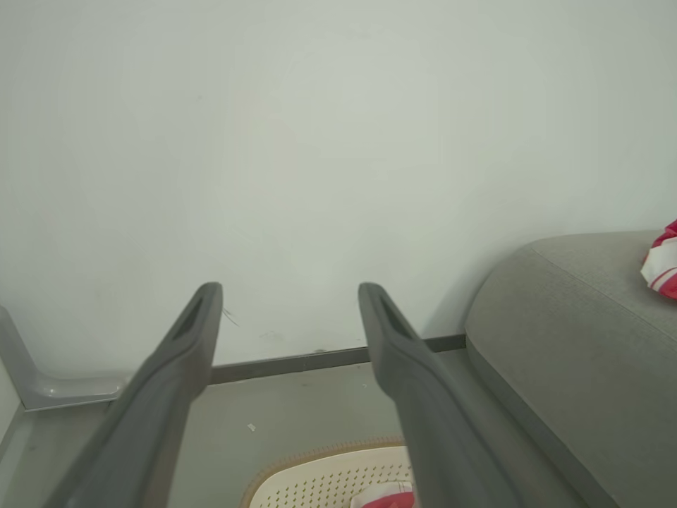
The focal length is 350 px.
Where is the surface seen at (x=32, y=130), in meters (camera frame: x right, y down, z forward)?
(-0.379, -0.154, 0.375)

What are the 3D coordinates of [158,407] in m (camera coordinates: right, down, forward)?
(-0.034, 0.030, 0.063)

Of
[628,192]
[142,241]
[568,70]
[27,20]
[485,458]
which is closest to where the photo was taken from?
[485,458]

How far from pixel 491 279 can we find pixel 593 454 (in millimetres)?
305

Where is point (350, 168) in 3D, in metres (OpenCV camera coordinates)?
(0.017, -0.133, 0.548)

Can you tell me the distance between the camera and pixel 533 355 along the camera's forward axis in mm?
611

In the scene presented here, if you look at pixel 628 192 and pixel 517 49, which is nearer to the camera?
pixel 517 49

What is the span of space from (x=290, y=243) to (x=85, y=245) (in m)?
0.311

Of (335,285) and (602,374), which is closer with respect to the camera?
(602,374)

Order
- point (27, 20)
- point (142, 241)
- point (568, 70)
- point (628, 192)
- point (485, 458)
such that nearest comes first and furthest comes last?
1. point (485, 458)
2. point (27, 20)
3. point (142, 241)
4. point (568, 70)
5. point (628, 192)

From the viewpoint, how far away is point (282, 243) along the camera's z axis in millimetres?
577

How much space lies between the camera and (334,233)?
0.601 m

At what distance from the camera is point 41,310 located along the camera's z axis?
1.599 feet

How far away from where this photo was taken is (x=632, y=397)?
1.559ft

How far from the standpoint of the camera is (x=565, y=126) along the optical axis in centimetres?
63.4

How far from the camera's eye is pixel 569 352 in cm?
55.2

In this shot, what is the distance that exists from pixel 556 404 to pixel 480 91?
49.9cm

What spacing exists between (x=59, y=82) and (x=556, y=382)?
80.6 cm

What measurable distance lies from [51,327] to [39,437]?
0.651ft

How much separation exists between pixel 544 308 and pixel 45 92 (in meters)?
0.767

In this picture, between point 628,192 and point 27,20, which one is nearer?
point 27,20

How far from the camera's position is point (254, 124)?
1.531ft

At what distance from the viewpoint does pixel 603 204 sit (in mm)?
771
